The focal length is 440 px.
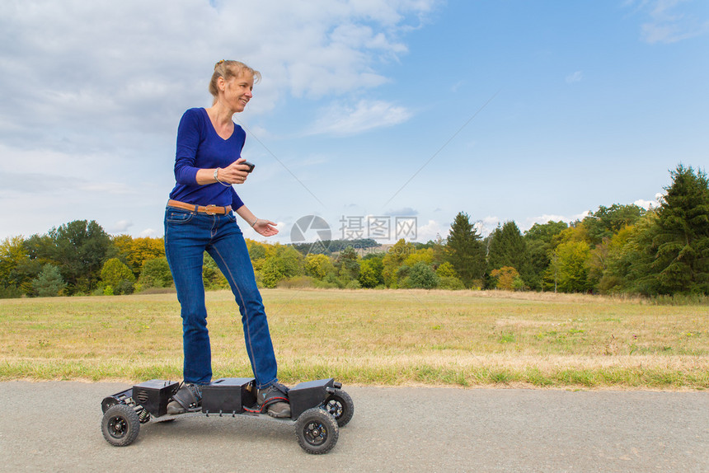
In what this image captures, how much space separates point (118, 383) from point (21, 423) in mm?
1181

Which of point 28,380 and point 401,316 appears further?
point 401,316

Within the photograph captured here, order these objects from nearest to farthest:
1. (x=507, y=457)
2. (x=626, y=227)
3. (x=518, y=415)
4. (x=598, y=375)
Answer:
(x=507, y=457)
(x=518, y=415)
(x=598, y=375)
(x=626, y=227)

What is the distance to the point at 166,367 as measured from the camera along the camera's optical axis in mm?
4859

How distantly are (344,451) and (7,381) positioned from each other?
13.0 feet

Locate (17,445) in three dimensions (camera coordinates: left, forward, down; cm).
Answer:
(215, 281, 133)

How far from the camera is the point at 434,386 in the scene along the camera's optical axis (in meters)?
4.02

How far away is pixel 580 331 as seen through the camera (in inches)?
500

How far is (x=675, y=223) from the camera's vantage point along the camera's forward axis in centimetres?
3438

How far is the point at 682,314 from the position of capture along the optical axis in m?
18.0

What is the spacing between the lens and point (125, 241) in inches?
2936

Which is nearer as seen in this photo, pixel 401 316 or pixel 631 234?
pixel 401 316

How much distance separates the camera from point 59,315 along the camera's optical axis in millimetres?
22938

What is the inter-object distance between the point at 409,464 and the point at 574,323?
15878 millimetres

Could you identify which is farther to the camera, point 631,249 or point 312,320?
point 631,249

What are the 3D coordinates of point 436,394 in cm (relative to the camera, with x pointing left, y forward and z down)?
(-70, 376, 135)

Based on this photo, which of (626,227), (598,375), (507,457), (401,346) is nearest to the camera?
(507,457)

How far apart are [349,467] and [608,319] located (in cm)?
1812

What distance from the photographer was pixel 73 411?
11.5 ft

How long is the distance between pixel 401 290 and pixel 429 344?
46.2 m

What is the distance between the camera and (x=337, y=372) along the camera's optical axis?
4.44 metres

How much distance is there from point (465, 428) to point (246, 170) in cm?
226

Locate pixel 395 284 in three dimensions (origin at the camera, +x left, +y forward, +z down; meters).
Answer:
(-7.28, 78.69, 8.61)
